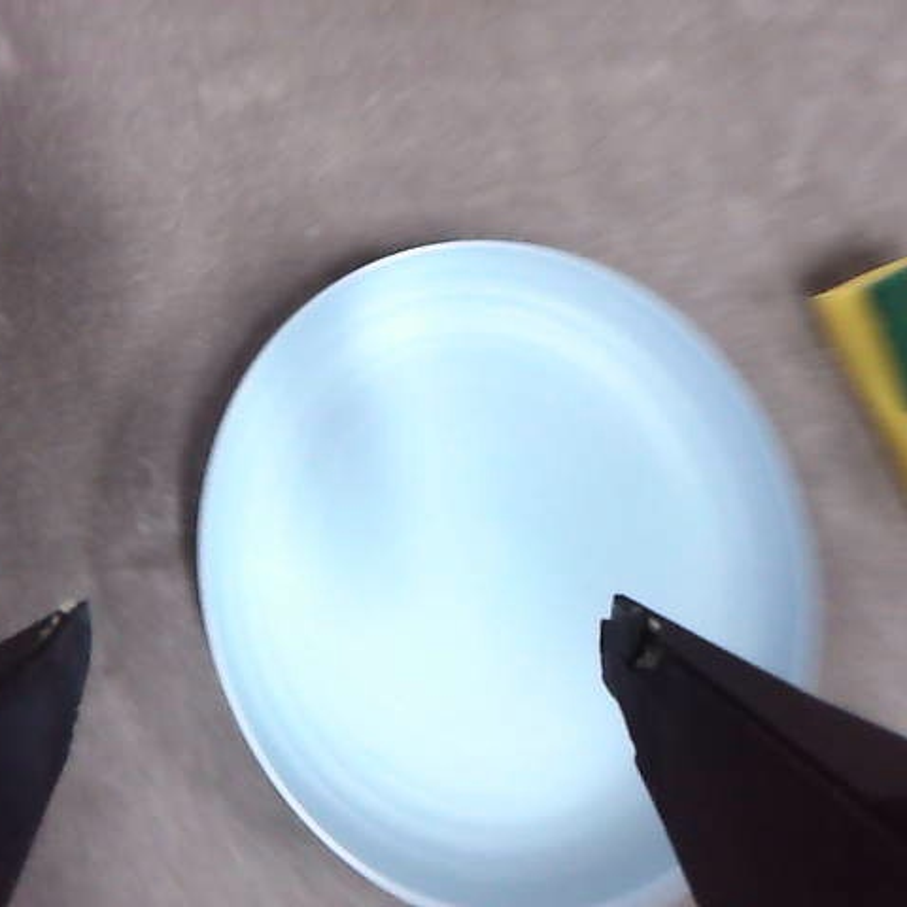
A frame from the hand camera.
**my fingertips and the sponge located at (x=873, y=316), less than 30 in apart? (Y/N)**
Y

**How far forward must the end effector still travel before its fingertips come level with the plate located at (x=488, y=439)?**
~0.163 m

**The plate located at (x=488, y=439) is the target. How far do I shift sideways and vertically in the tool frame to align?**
right by 0.048 m; down by 0.026 m

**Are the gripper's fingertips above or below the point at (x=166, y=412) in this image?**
below

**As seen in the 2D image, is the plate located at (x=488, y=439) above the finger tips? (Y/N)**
Y

